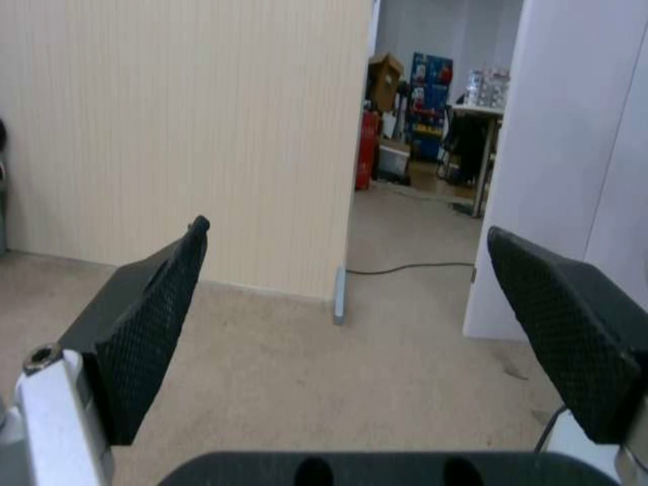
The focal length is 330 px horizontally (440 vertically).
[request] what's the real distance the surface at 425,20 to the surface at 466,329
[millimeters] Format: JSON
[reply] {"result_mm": 5833}
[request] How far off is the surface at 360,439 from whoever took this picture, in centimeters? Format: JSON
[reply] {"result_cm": 70}
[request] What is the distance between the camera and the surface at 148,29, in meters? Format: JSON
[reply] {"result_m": 1.02}
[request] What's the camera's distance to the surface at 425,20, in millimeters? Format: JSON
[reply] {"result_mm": 5823}
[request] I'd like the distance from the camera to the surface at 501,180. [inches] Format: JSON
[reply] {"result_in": 41}
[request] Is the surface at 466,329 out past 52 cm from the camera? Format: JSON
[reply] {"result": true}
